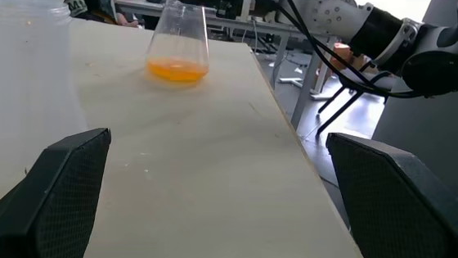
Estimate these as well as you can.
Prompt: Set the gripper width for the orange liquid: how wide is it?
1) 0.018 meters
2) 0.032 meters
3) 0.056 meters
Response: 2) 0.032 meters

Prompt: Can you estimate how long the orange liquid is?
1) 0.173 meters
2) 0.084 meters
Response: 2) 0.084 meters

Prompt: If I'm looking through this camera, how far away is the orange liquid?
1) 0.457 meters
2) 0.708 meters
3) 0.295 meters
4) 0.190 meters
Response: 1) 0.457 meters

